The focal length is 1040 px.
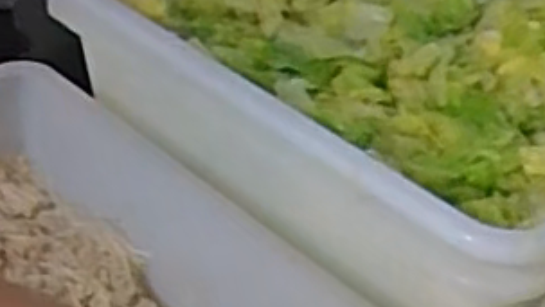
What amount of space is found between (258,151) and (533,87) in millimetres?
227

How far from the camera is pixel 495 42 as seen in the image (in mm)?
743

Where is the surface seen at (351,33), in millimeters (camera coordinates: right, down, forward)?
(60, -91, 796)

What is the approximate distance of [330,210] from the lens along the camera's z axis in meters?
0.569

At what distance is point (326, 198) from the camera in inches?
22.30

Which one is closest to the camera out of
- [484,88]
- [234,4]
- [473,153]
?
[473,153]

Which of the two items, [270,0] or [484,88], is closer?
[484,88]

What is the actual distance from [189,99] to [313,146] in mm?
107

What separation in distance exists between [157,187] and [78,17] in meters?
0.131

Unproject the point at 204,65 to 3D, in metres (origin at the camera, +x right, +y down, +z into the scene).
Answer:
(-0.040, -0.052, 0.615)

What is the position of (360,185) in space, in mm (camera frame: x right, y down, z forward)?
(46, 17, 540)

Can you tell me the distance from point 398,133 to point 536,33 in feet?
0.448

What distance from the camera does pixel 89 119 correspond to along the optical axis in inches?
27.57

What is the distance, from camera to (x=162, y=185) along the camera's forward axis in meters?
0.677

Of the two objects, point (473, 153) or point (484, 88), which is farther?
point (484, 88)

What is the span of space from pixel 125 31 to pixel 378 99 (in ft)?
0.583

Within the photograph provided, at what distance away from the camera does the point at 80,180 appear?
2.377 ft

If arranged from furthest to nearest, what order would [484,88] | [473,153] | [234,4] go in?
[234,4], [484,88], [473,153]

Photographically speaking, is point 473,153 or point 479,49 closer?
point 473,153

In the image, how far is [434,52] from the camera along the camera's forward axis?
0.741 m

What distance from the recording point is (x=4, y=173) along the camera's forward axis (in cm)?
72.9

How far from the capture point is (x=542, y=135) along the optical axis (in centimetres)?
67.2

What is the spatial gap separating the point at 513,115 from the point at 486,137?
0.038m
